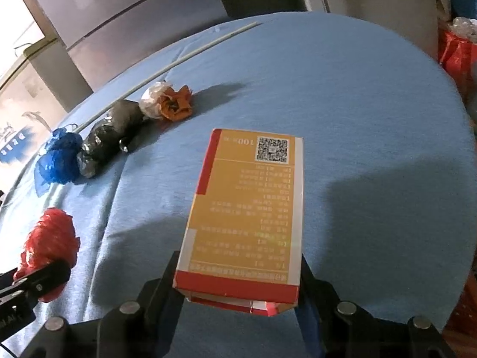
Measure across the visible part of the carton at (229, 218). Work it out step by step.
True size ~ 4.6 cm
Endpoints: (189, 213), (302, 228)
Size in pixels = sqrt((302 - 189)**2 + (228 - 213)**2) = 114 px
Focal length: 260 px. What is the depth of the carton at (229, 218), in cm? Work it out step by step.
Distance = focal length * true size / size in pixels = 260 * 4.6 / 114 = 10.5 cm
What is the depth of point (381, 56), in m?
0.266
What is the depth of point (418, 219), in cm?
13.7
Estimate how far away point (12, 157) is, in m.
1.145
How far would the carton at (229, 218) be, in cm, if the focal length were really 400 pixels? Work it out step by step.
Distance = focal length * true size / size in pixels = 400 * 4.6 / 114 = 16.1 cm
